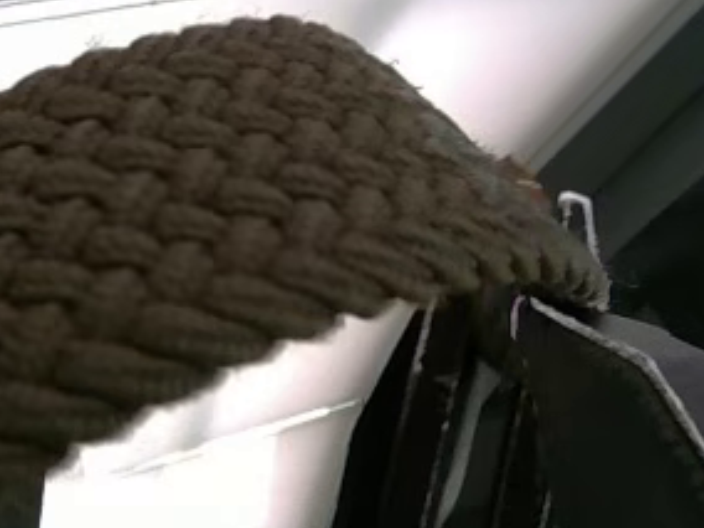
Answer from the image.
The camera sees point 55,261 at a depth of 0.063 metres.
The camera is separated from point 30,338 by 0.060 metres.
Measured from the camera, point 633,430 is 0.077 metres away.
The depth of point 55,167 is 0.067 metres.
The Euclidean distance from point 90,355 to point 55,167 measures 0.015 metres.
